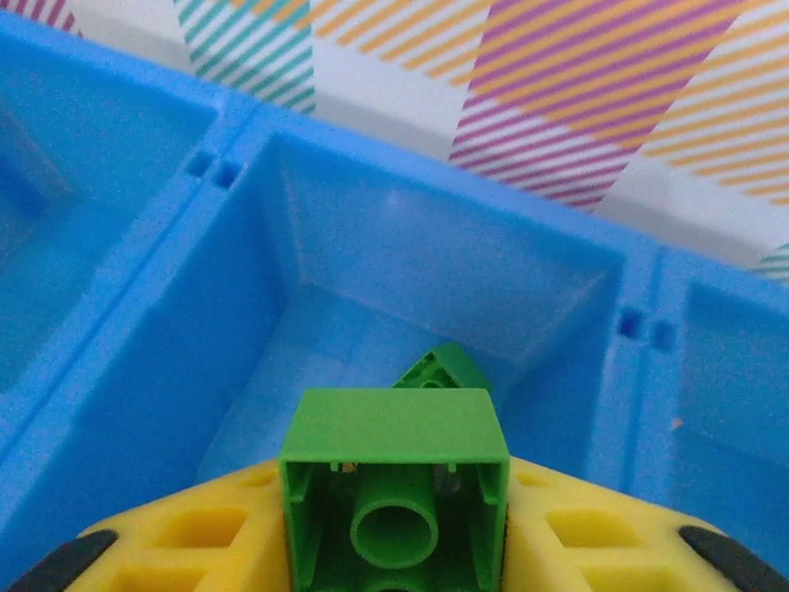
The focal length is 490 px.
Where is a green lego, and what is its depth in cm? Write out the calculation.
Position in the image: (396, 474)
Edge pixels: (284, 490), (504, 490)
Span in the image = 504 - 284 = 220 px
Actual span: about 3.2 cm
Depth = focal length * actual span / span in the image = 490 * 3.2 / 220 = 7.1 cm
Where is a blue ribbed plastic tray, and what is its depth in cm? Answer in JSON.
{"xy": [280, 253], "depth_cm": 22.1}
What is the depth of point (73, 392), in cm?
12.9
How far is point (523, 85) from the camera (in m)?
0.23
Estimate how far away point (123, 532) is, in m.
0.06
